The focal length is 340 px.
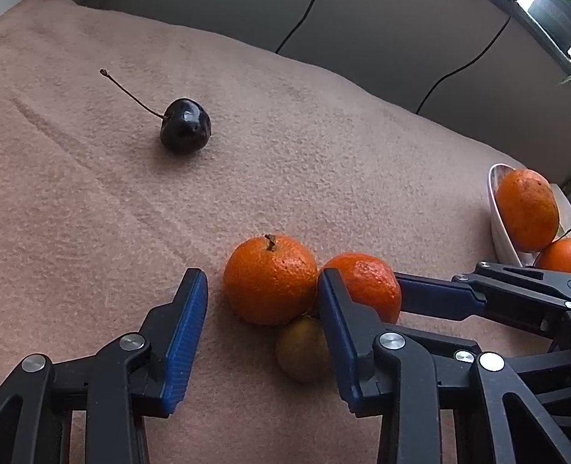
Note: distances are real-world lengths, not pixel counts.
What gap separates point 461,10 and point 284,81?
0.323 m

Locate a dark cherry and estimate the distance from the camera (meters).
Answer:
[186,125], 0.153 meters

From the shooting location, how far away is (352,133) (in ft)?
0.780

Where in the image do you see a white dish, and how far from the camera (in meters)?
(498,231), 0.223 meters

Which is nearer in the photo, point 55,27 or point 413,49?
point 55,27

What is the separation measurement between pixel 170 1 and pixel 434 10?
340 millimetres

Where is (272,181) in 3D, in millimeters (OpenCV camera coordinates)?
(-7, -27, 182)

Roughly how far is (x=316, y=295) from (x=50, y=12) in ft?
0.885

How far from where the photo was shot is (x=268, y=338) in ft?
0.438

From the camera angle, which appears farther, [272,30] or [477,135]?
[477,135]

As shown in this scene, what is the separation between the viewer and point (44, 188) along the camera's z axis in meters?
0.119

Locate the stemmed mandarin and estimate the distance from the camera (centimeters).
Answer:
(270, 279), 11.9 centimeters

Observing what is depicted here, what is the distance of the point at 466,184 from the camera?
0.287 meters

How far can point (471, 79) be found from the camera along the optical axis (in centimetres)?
43.9

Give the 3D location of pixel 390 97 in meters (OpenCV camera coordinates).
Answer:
(0.158, -0.195, 0.457)

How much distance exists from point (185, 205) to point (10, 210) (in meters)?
0.080

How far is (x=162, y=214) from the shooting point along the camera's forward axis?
141mm

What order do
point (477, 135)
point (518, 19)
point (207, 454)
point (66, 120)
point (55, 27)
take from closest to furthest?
point (207, 454), point (66, 120), point (55, 27), point (518, 19), point (477, 135)

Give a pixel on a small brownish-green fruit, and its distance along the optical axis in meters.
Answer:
(302, 348), 0.120 meters

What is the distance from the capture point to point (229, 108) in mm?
197

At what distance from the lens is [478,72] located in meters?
0.428
